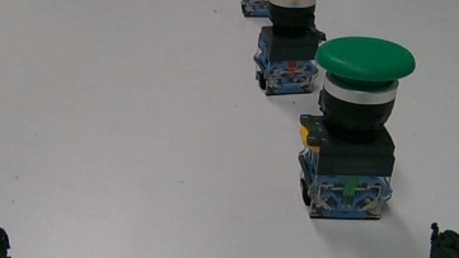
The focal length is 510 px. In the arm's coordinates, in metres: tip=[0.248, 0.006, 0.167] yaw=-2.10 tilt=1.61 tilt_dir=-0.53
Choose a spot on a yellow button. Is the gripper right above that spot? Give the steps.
Yellow button: pixel (294, 9)
Going straight down, the gripper lands: below the picture
Error right in the picture ≈ 0.068 m
Error up in the picture ≈ 0.232 m
Picture right, in the arm's axes = (cos(yaw), sin(yaw)) = (cos(-2.10), sin(-2.10)) = (-0.505, -0.863)
Picture up, in the arm's axes = (-sin(yaw), cos(yaw)) = (0.863, -0.505)
Move = error right × picture right + error up × picture up = 0.068 × (-0.505, -0.863) + 0.232 × (0.863, -0.505) = (0.166, -0.176) m
New position = tip + move = (0.248, 0.006) + (0.166, -0.176) = (0.414, -0.170) m
Distance to move = √(0.166² + (-0.176)²) = 0.242 m
Lined up (within 0.02 m)? 0.242 ≥ 0.02, so no
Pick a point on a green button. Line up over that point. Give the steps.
Green button: pixel (357, 121)
Going straight down, the gripper lands: below the picture
Error right in the picture ≈ 0.068 m
Error up in the picture ≈ 0.107 m
Picture right, in the arm's axes = (cos(yaw), sin(yaw)) = (cos(-2.10), sin(-2.10)) = (-0.505, -0.863)
Picture up, in the arm's axes = (-sin(yaw), cos(yaw)) = (0.863, -0.505)
Move = error right × picture right + error up × picture up = 0.068 × (-0.505, -0.863) + 0.107 × (0.863, -0.505) = (0.058, -0.113) m
New position = tip + move = (0.248, 0.006) + (0.058, -0.113) = (0.306, -0.107) m
Distance to move = √(0.058² + (-0.113)²) = 0.127 m
Already lined up (within 0.02 m)? 0.127 ≥ 0.02, so no
